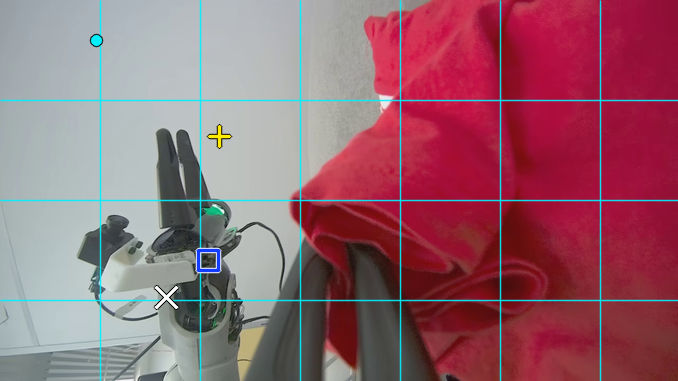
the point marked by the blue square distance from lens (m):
0.232
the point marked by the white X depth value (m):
0.230
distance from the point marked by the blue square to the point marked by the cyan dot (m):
0.699
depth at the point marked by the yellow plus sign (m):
0.690
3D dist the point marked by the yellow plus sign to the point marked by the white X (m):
0.542
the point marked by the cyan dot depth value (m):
0.575
